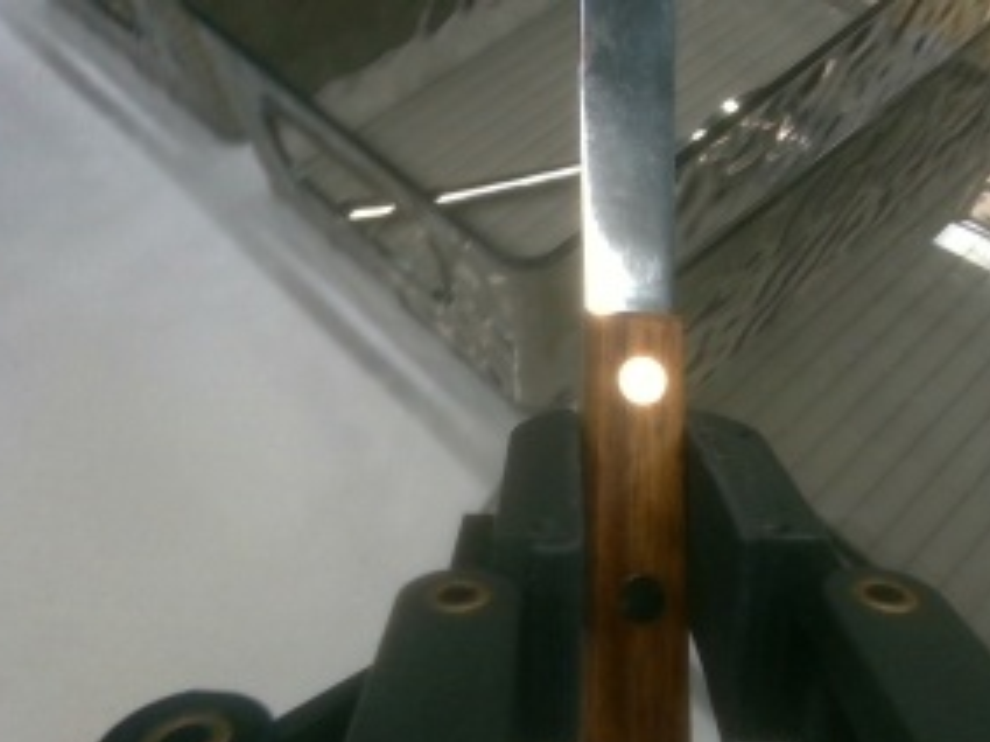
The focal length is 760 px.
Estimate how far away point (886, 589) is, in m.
0.07
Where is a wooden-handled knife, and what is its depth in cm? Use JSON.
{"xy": [627, 435], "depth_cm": 8.5}
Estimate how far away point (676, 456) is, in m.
0.09
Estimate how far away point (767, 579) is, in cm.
7.1
